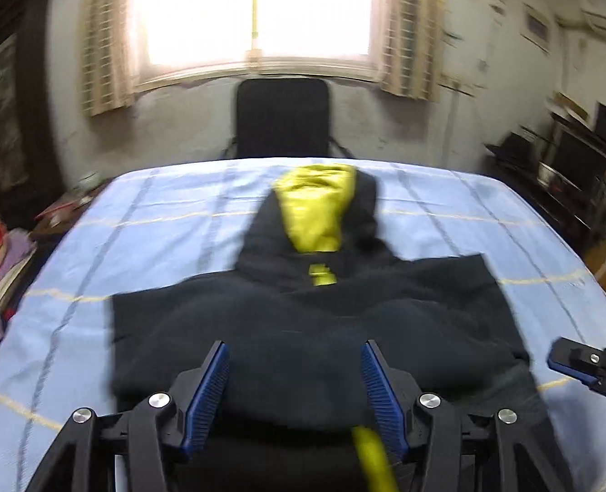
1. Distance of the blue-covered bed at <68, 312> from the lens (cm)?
22.5
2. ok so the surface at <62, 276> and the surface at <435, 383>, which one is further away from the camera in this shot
surface at <62, 276>
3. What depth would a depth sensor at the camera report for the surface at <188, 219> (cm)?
36.8
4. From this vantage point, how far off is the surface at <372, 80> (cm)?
105.5
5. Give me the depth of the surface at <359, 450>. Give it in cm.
13.7
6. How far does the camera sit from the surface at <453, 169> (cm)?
133.3
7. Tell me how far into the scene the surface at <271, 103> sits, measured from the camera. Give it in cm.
108.2
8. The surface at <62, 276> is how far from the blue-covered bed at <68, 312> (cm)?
7.1
